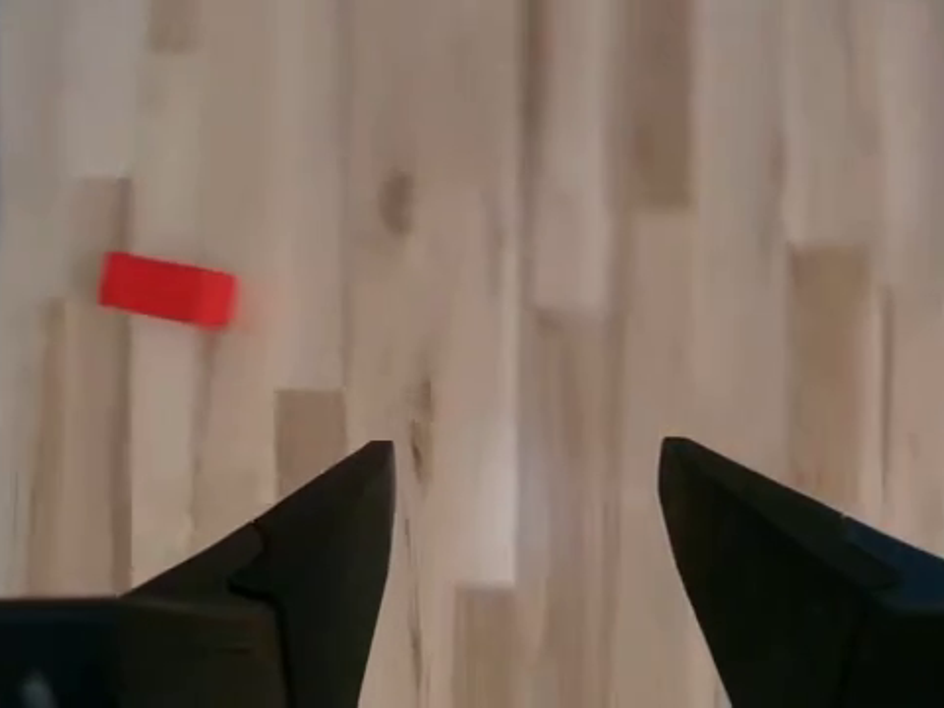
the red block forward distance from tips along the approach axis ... 22.4 centimetres
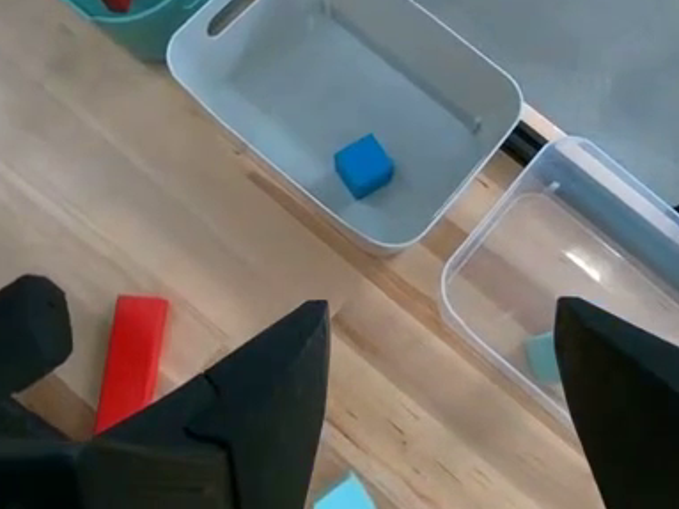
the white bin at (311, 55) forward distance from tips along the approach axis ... 37.1 centimetres
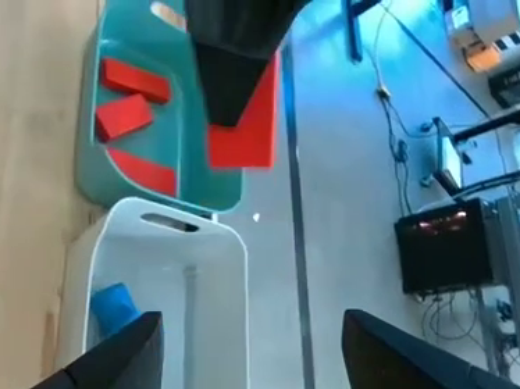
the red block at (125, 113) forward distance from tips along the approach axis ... 36.0 centimetres
